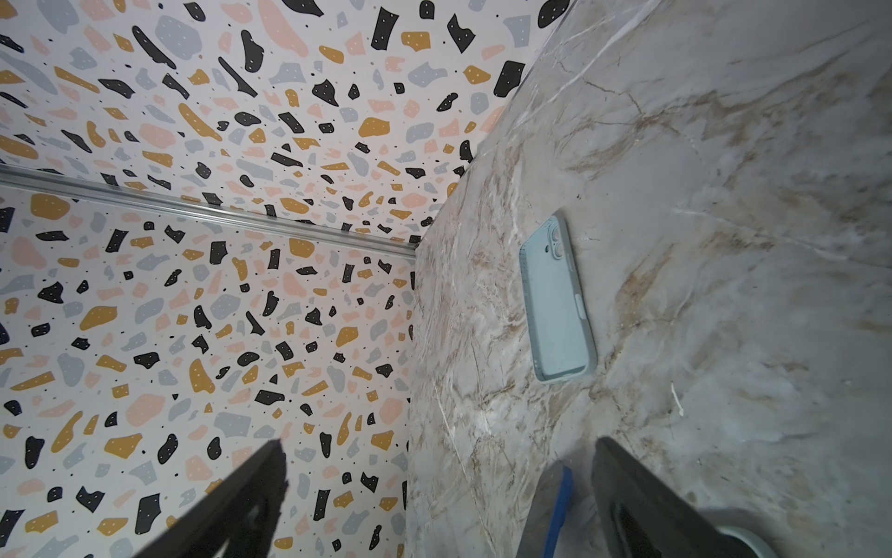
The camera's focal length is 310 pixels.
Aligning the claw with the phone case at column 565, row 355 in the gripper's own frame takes 11.4 centimeters right and 10.1 centimeters down.
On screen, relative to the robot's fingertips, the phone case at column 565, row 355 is higher.
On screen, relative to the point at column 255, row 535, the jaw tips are higher.
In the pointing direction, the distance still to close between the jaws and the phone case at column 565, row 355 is 16.6 centimeters.
